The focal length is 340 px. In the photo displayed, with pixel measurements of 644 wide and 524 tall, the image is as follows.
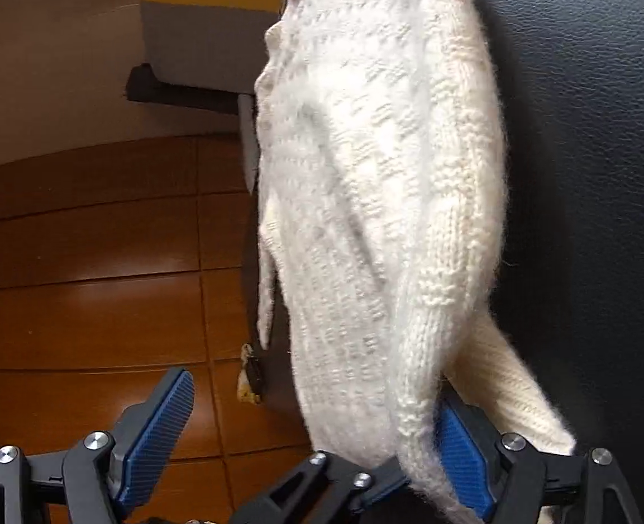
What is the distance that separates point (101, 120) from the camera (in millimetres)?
1363

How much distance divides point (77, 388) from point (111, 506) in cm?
161.5

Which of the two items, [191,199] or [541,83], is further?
[191,199]

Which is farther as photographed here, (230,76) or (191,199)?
(191,199)

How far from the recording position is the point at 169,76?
1.07 meters

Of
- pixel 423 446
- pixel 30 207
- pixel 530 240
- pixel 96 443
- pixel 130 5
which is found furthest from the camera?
pixel 30 207

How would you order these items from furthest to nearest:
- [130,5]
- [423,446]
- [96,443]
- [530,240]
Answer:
[130,5] → [530,240] → [423,446] → [96,443]

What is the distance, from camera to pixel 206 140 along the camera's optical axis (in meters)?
1.63

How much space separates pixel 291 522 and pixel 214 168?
1648mm

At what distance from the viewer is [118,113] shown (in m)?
1.36

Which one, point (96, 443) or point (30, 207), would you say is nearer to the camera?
point (96, 443)

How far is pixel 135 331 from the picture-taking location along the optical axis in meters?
1.28

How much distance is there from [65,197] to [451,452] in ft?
6.31

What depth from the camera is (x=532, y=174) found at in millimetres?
111

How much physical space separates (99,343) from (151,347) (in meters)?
0.26

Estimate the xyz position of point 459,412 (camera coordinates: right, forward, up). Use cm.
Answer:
(3.7, 7.9, -3.9)

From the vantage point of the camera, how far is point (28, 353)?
113.7 centimetres

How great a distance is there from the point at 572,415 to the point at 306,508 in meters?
0.13

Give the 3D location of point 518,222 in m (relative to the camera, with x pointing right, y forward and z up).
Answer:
(0.079, 0.121, 0.016)

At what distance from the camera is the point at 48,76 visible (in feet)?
3.26

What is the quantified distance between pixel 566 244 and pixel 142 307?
149.6cm

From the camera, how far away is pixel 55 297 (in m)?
1.25

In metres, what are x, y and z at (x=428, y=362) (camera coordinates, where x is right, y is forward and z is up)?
(0.030, 0.092, -0.028)
